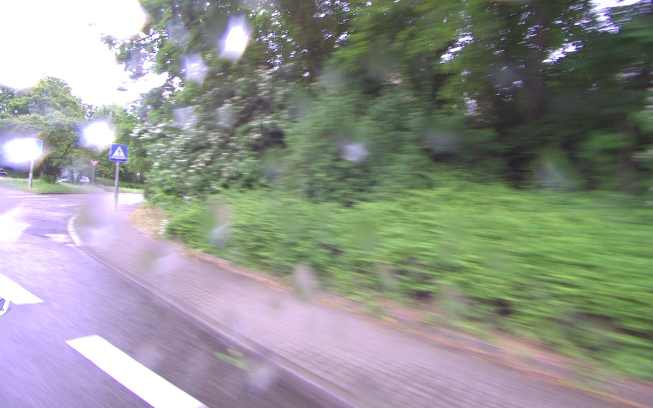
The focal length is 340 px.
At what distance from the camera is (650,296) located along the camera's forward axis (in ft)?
9.64

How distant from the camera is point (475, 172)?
6.41 meters

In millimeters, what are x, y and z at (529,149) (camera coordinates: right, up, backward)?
(3876, 1174, -6453)

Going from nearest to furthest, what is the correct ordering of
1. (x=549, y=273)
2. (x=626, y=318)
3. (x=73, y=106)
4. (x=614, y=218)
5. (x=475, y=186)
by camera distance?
(x=626, y=318), (x=549, y=273), (x=614, y=218), (x=475, y=186), (x=73, y=106)

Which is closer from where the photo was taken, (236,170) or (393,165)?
(393,165)

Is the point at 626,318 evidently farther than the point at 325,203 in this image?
No

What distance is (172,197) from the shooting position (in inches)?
433

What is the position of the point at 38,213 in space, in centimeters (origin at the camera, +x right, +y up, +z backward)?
(-1082, -1, -1257)

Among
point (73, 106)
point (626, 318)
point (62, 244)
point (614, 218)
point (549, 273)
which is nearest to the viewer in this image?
point (626, 318)

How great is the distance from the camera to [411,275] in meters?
4.63

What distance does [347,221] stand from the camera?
5507 millimetres

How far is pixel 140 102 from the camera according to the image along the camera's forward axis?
45.3 feet

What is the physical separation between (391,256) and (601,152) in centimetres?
376

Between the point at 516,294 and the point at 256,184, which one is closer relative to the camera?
the point at 516,294

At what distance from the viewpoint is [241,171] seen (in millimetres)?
8132

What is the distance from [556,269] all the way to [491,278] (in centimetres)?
65

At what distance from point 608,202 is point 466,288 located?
2.74m

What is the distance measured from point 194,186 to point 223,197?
164cm

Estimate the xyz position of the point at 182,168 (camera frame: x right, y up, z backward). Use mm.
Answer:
(-4120, 1211, -9490)

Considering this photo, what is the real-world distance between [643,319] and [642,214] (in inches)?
67.5

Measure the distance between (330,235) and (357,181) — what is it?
1.68m

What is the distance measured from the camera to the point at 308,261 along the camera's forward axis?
5361mm

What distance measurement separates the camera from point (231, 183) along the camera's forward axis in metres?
8.86
